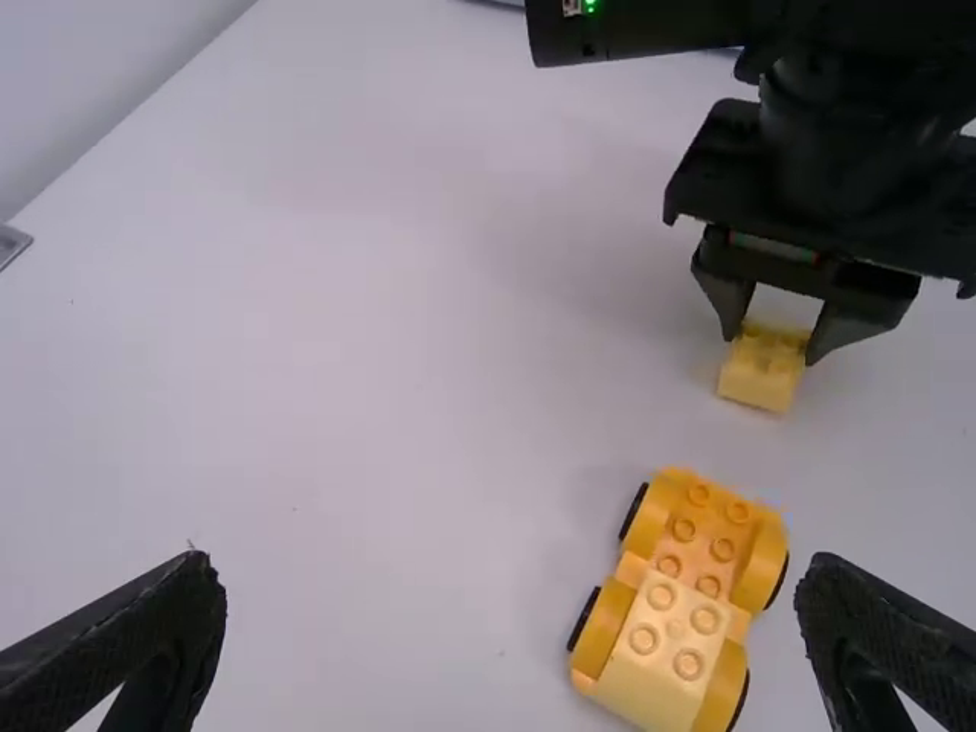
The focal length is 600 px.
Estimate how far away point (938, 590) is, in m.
0.24
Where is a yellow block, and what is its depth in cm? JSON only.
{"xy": [760, 378], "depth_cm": 26.8}
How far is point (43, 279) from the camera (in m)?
0.35
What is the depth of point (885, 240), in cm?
18.5
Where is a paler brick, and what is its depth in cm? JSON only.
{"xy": [658, 651], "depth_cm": 19.8}
